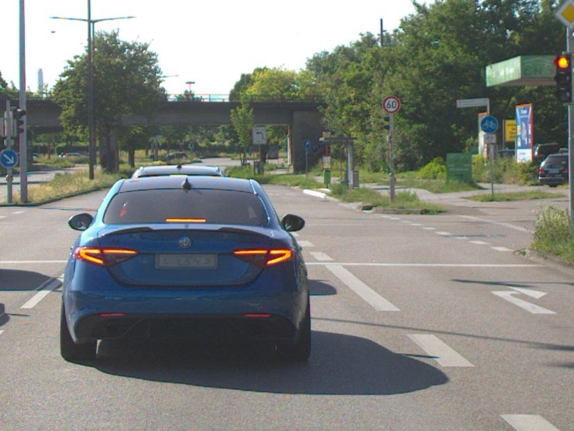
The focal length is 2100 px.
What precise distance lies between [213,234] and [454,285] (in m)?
11.6

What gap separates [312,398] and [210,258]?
1865 millimetres

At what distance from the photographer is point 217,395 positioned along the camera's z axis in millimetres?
13845

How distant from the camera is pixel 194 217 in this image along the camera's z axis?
620 inches

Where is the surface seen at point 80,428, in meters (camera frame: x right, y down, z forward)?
(-1.20, 1.23, 12.19)

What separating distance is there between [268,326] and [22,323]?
4.74m

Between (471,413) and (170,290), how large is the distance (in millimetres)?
3001

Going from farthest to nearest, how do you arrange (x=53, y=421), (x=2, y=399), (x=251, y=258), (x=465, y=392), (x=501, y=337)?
(x=501, y=337) > (x=251, y=258) > (x=465, y=392) > (x=2, y=399) > (x=53, y=421)

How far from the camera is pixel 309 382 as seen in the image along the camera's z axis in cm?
1477

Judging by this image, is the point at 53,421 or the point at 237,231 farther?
the point at 237,231

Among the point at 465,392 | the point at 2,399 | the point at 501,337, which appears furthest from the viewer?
the point at 501,337

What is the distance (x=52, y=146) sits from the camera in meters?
70.9

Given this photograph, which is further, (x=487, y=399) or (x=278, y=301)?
(x=278, y=301)

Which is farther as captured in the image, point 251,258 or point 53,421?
point 251,258

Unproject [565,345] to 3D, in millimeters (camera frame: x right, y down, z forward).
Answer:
(2383, 1102, 18058)

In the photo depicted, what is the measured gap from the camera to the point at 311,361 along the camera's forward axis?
16054 millimetres

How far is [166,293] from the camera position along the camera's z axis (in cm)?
1522

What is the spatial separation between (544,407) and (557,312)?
28.2 ft

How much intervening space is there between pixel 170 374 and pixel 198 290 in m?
0.63

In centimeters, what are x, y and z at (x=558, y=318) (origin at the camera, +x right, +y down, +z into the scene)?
(273, 103, 2118)

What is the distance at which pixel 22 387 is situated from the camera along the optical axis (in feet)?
46.9

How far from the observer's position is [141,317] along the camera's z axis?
49.6ft

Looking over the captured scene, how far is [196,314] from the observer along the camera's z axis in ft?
49.9
